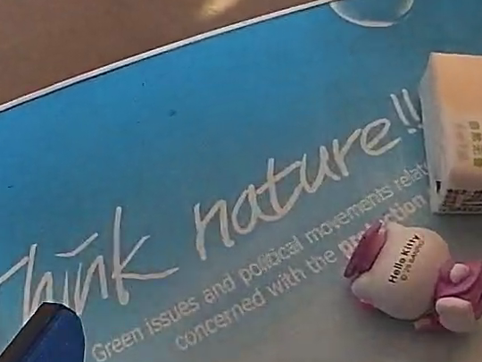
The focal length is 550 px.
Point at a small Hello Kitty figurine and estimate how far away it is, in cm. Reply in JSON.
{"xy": [402, 270], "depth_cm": 12.5}
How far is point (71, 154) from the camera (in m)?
0.165
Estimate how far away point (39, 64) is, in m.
0.576
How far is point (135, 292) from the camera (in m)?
0.139
